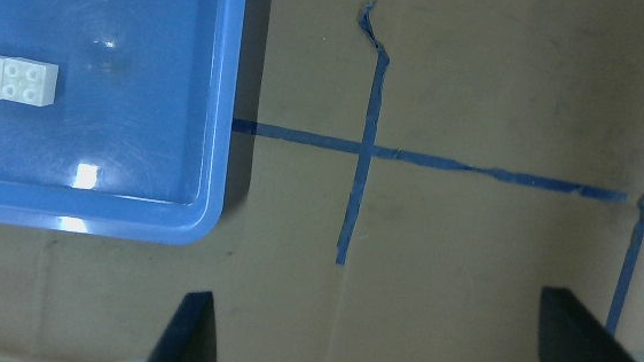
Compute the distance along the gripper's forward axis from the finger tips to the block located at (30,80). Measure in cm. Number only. 25.5
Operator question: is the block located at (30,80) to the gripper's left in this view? yes
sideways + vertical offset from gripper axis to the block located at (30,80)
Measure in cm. 24.8 left, then 5.7 up
